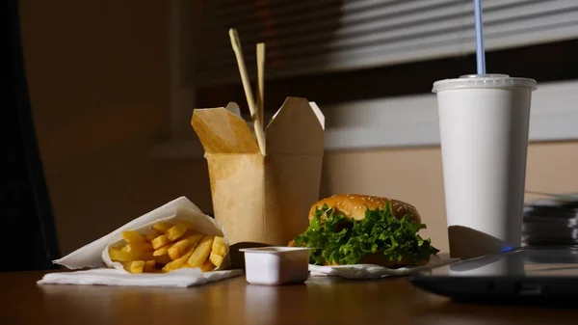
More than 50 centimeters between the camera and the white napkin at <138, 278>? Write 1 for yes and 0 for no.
1
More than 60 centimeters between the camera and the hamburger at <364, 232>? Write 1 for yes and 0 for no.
1
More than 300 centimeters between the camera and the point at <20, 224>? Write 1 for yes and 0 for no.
0
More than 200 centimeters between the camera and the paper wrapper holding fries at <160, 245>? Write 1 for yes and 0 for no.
0
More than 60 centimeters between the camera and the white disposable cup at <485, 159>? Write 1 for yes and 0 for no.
1
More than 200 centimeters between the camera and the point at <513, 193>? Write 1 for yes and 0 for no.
0
